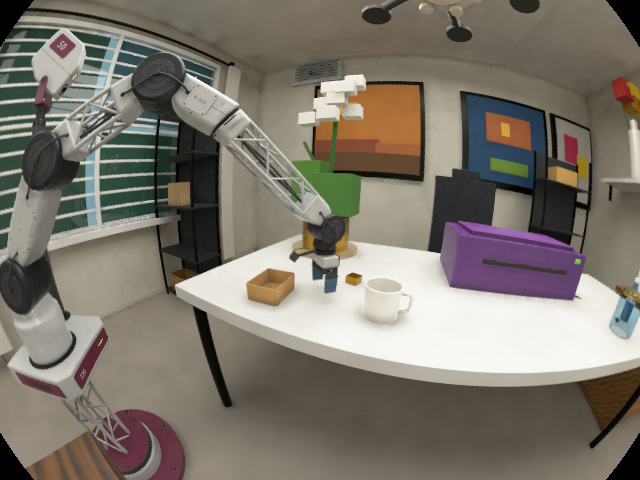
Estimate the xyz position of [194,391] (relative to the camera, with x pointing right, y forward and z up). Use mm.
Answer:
(-727, 954, -878)

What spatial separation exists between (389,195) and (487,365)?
2.468 m

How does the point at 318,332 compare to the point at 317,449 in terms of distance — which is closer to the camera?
the point at 318,332

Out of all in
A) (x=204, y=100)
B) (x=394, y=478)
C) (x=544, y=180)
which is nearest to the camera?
(x=204, y=100)

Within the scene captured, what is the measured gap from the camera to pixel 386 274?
0.943 m

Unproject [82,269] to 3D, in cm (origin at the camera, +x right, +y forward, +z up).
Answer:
(-204.2, 114.4, -25.4)

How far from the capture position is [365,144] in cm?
252.5

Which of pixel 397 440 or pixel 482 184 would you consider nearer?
pixel 397 440

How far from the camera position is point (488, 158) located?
78.23 inches

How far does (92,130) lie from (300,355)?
5.197 ft

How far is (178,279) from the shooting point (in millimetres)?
1896

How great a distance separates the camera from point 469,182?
1554mm

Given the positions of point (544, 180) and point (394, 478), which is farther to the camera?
point (544, 180)

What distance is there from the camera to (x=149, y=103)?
32.8cm

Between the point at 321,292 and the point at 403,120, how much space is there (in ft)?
7.960

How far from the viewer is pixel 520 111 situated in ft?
5.372

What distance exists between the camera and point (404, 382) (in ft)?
3.728

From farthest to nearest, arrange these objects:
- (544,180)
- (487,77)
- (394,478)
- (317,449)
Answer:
(487,77)
(544,180)
(317,449)
(394,478)

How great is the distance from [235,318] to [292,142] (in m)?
2.883

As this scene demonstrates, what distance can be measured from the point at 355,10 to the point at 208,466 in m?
3.474

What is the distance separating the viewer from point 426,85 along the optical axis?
2124mm

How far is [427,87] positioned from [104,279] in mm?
4078

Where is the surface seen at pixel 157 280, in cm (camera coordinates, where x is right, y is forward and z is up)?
(-174.6, 195.5, -43.5)
